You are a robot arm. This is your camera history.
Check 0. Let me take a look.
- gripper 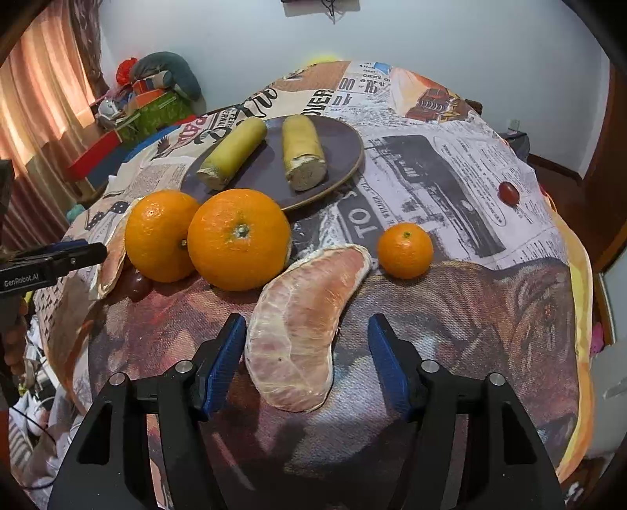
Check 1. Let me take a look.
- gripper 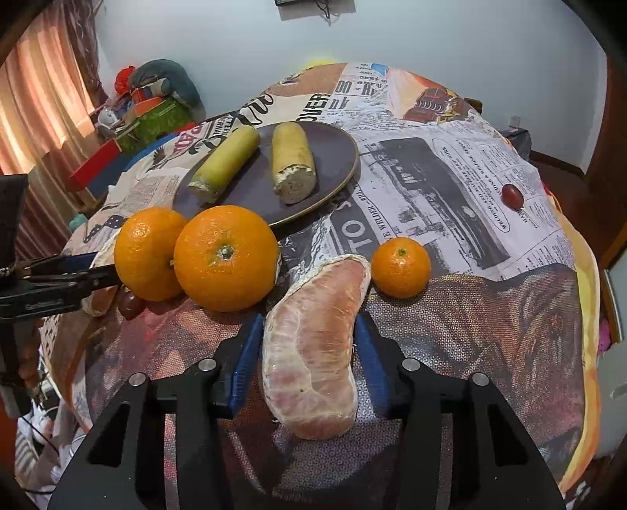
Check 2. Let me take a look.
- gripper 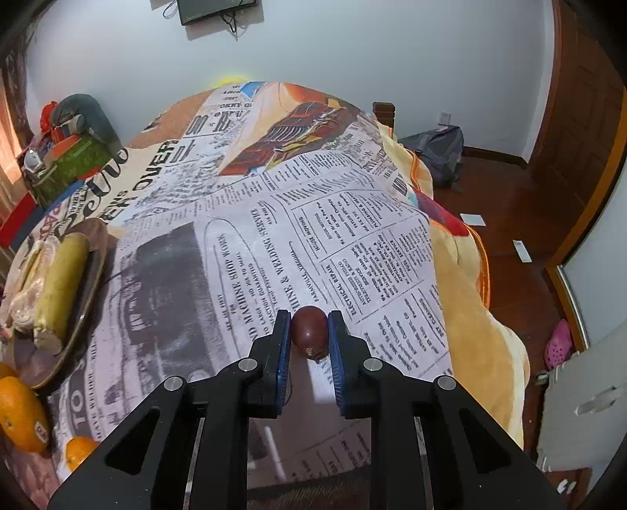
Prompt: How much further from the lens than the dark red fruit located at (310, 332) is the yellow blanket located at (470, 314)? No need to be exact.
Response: The yellow blanket located at (470, 314) is farther from the camera than the dark red fruit located at (310, 332) by 3 cm.

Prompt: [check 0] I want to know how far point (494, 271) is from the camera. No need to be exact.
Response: The distance from the camera to point (494, 271) comes out to 14 cm.

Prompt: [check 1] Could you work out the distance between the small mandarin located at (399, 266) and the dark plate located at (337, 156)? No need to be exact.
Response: The Euclidean distance from the small mandarin located at (399, 266) to the dark plate located at (337, 156) measures 13 cm.

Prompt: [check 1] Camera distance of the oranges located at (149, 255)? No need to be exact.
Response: The depth of the oranges located at (149, 255) is 13 cm.

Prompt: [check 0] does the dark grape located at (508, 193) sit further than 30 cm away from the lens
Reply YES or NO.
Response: NO

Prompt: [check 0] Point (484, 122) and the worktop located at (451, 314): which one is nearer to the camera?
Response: Of point (484, 122) and the worktop located at (451, 314), the one in front from the camera's view is the worktop located at (451, 314).

